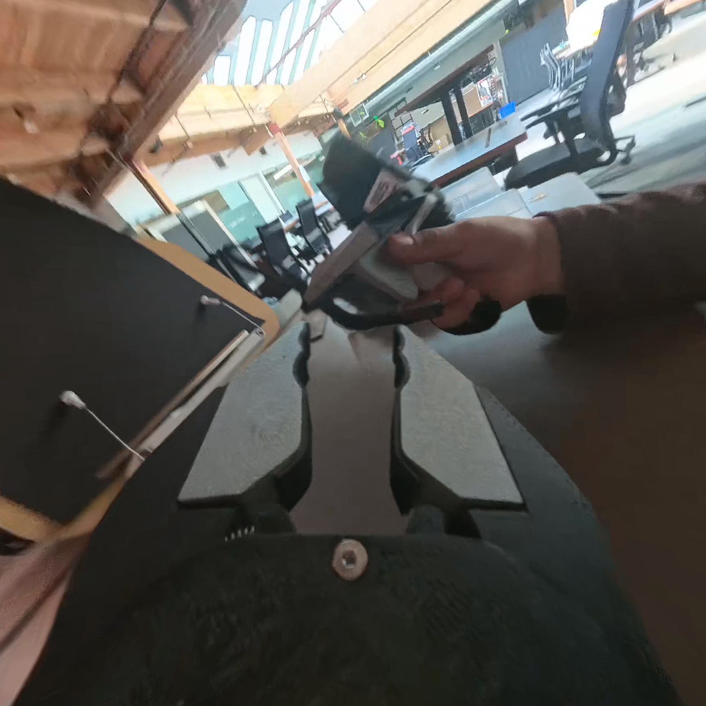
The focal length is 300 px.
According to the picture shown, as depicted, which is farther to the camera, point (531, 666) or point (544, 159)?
point (544, 159)

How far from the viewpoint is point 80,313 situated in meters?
0.319

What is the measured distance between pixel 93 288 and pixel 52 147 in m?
6.146

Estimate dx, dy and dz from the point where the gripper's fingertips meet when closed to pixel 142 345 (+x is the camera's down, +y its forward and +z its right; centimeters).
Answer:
(0.6, 17.6, -23.4)

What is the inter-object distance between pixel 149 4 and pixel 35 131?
2125mm

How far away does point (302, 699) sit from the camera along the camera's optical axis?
1.46 inches

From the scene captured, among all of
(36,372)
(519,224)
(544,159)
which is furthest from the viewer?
(544,159)

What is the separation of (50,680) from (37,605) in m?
0.464

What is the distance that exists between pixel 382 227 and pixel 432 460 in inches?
6.39

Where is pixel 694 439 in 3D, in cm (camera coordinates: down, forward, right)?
(4.7, 15.9, 18.4)

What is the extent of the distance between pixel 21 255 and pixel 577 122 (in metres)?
2.576

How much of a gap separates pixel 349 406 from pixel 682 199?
1.022 ft

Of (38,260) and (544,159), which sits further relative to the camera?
(544,159)

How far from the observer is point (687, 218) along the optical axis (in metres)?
0.202

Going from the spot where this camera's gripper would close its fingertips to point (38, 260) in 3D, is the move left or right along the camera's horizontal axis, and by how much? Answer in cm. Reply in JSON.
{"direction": "left", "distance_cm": 35.7}

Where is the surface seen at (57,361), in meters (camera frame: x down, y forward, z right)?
(0.008, 0.282, -0.282)

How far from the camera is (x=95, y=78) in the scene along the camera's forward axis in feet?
12.151

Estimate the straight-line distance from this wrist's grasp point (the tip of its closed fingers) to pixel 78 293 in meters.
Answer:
0.359

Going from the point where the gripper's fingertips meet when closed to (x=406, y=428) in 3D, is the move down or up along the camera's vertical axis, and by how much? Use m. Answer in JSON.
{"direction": "down", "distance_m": 0.035}

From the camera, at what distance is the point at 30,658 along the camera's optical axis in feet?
0.863

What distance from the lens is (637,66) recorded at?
3997 millimetres

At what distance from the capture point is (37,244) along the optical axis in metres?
0.350

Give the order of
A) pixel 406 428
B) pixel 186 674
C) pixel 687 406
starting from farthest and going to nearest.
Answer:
pixel 687 406, pixel 406 428, pixel 186 674

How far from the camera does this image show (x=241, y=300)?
44.0 cm

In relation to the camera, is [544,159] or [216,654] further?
[544,159]

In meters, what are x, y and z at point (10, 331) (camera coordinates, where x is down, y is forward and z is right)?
(-0.020, 0.280, -0.323)

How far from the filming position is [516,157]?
4.979 ft
